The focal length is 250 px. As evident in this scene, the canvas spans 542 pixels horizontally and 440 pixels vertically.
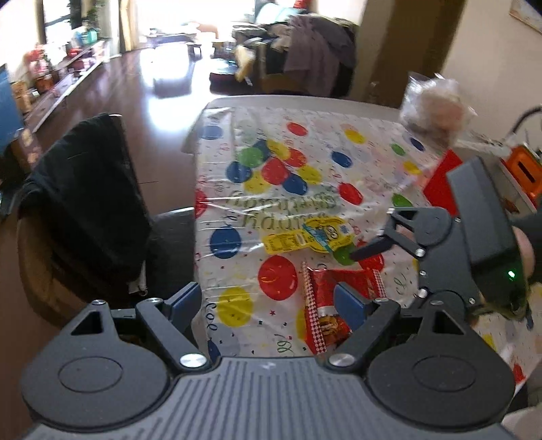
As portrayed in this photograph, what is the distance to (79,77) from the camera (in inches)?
80.55

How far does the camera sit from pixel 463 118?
466 mm

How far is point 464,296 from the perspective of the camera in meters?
0.140

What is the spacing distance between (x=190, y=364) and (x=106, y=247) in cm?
45.6

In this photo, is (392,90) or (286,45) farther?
(392,90)

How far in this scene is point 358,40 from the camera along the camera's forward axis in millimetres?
1658

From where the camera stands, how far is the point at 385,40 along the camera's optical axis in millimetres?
1665

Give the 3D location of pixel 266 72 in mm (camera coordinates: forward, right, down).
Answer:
(1699, -12, -1180)

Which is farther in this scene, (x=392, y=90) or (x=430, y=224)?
(x=392, y=90)

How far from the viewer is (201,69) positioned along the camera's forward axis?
2.656 m

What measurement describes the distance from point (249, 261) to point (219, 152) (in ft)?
0.678

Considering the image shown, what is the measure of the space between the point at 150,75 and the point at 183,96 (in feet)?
3.115

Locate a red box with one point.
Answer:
(444,183)

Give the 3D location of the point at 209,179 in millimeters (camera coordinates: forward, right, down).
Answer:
(358, -84, -68)

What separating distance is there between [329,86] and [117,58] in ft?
12.245

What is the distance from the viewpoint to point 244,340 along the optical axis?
0.229m

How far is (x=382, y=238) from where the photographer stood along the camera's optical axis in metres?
0.241

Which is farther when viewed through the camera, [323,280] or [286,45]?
[286,45]
